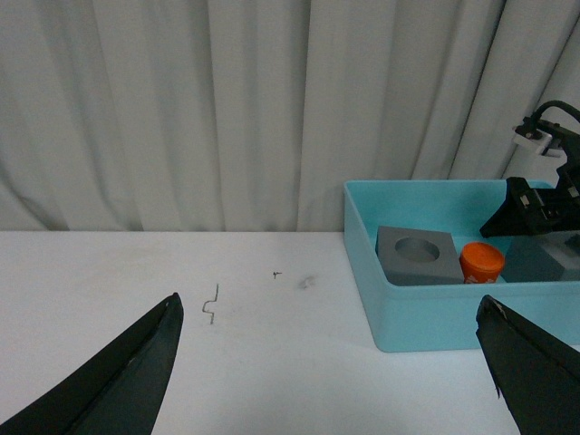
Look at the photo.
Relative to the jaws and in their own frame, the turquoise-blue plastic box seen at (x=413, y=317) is 11.6 cm to the right, 19.4 cm down and 18.8 cm forward.
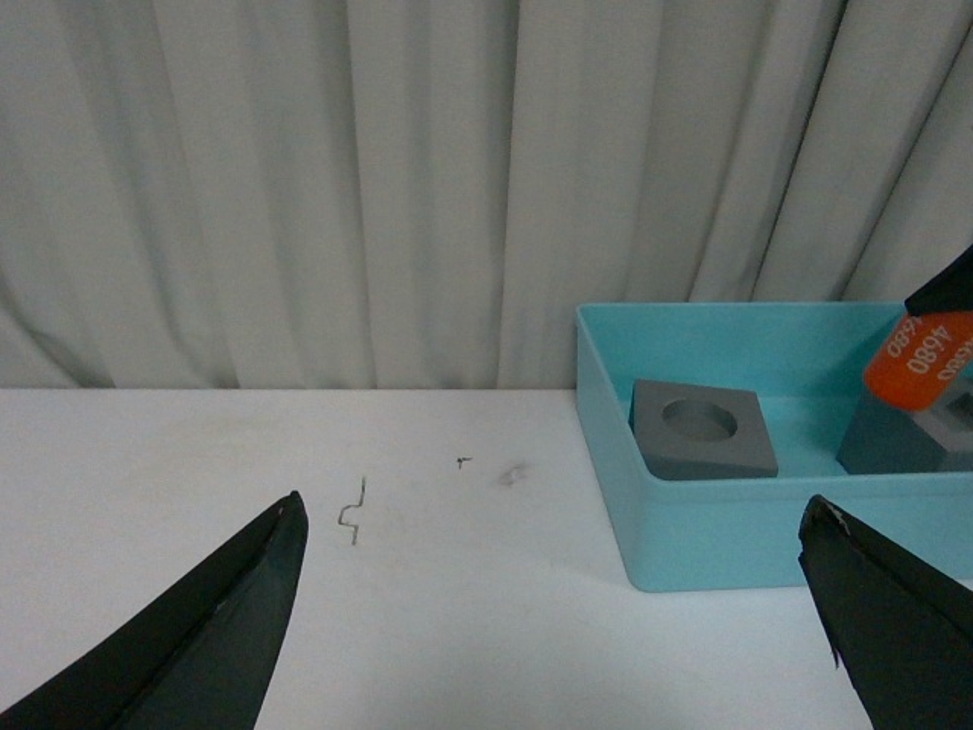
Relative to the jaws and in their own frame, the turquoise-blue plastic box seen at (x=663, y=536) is 9.7 cm to the right, 19.5 cm down and 18.7 cm forward.
